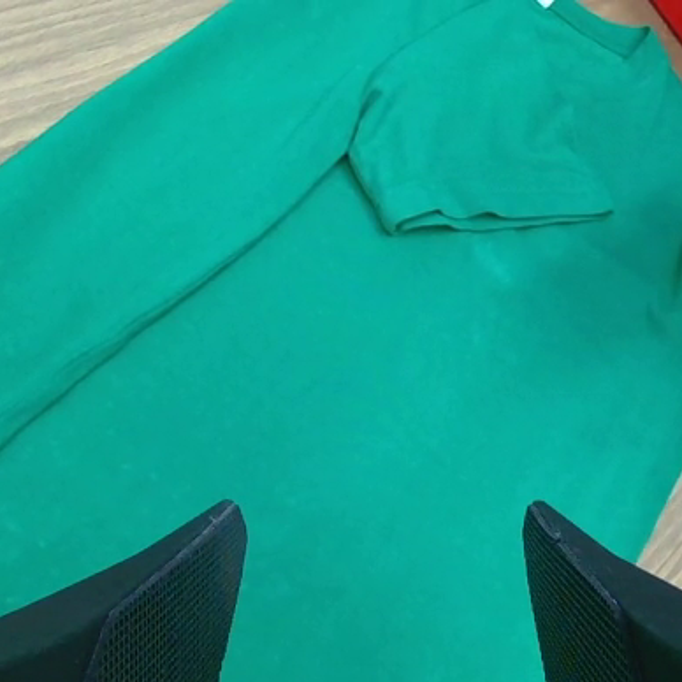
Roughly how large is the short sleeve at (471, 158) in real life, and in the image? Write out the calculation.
True size ≈ 12.8 cm
Endpoints: (424, 38), (499, 228)
Size in the image = sqrt((499 - 424)^2 + (228 - 38)^2) = 204 px
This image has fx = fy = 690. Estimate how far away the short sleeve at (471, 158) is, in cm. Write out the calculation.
Depth = focal length * true size / size in the image = 690 * 12.8 / 204 = 43.3 cm
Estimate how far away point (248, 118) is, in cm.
36.0
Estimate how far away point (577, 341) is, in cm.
40.4
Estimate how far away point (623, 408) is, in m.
0.40
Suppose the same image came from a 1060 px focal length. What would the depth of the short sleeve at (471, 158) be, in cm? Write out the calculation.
Depth = focal length * true size / size in the image = 1060 * 12.8 / 204 = 66.5 cm
